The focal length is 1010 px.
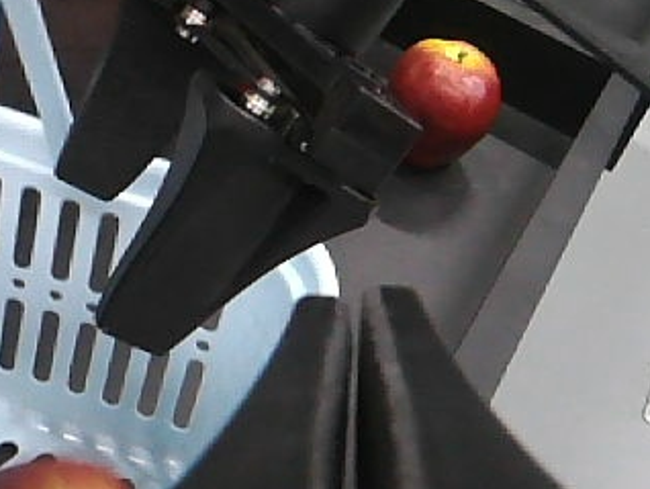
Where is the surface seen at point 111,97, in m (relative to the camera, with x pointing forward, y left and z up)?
(0.325, 0.069, 0.047)

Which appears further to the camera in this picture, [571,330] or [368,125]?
[571,330]

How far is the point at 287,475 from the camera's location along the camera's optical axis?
8.3 cm

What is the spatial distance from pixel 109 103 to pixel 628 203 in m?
1.813

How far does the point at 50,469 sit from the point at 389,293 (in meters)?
0.318

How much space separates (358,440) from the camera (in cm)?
10.6

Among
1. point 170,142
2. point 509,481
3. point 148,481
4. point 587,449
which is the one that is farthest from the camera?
point 587,449

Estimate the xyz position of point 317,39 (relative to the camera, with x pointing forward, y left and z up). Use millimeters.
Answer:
(269, 2, 54)

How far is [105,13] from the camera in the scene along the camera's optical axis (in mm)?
718

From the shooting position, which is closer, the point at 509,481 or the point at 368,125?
the point at 509,481

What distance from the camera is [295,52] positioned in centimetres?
26.9

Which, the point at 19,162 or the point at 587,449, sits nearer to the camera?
the point at 19,162

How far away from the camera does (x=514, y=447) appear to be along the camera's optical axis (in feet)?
0.282

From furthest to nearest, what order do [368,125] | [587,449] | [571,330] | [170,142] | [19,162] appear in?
1. [571,330]
2. [587,449]
3. [19,162]
4. [170,142]
5. [368,125]

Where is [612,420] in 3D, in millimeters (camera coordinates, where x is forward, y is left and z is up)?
(1603, -435, -264)

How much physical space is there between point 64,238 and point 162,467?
0.118 metres

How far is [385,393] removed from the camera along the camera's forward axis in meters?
0.096

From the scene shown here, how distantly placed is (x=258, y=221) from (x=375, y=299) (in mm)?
157

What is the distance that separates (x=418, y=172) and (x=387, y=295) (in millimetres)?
579

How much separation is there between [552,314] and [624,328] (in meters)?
0.127

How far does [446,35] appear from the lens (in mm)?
759

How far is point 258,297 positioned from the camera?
0.413 m

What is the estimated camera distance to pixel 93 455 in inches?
19.15
